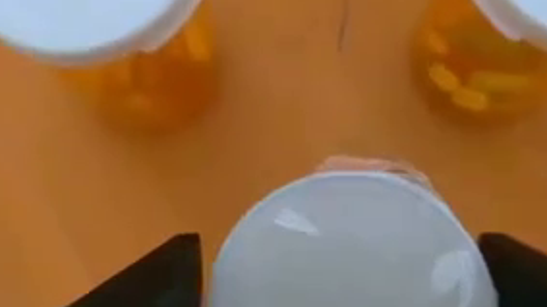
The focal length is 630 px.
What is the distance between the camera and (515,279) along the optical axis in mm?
90

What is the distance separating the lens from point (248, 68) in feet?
0.574

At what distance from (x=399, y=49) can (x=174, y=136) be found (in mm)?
67

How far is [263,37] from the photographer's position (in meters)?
0.177

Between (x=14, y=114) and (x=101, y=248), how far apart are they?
4.5 centimetres

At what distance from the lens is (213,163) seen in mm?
169

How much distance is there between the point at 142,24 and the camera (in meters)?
0.106

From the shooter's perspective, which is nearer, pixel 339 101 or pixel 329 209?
pixel 329 209

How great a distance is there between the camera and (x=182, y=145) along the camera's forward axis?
17.0 cm

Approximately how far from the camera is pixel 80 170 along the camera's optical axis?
0.555 ft

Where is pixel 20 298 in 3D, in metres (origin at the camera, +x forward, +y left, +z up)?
(0.162, 0.066, -0.038)

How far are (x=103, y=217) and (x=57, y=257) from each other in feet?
0.052

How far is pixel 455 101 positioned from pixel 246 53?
58 millimetres

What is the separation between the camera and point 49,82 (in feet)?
0.572

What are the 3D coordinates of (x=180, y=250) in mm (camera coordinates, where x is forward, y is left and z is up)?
(98, 14, -15)

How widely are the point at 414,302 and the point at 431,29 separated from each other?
89mm

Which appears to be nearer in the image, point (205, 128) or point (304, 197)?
point (304, 197)

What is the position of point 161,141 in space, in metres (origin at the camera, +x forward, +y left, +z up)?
(0.171, 0.030, 0.003)

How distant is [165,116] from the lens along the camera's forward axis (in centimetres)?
16.5

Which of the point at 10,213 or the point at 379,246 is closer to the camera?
the point at 379,246

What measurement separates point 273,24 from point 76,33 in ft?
0.265
